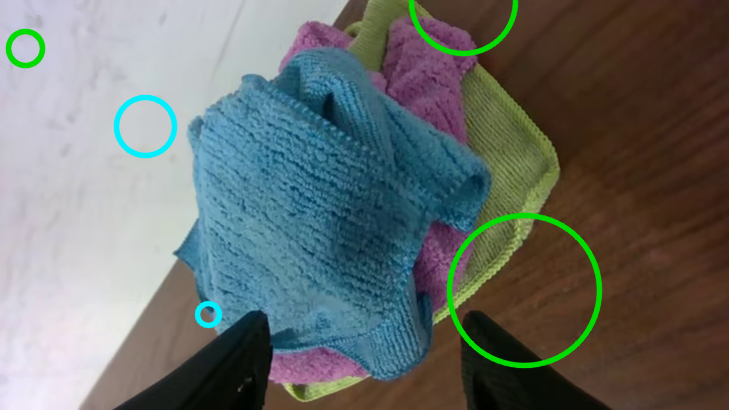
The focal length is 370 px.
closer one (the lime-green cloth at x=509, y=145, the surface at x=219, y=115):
the surface at x=219, y=115
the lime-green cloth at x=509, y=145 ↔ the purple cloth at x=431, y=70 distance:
48 mm
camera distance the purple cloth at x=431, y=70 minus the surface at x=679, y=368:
48 mm
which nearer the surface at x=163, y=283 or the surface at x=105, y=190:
the surface at x=105, y=190
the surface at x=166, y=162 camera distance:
368 mm
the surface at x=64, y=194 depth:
357 mm
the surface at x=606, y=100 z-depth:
139 mm
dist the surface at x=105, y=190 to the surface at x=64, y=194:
34 mm
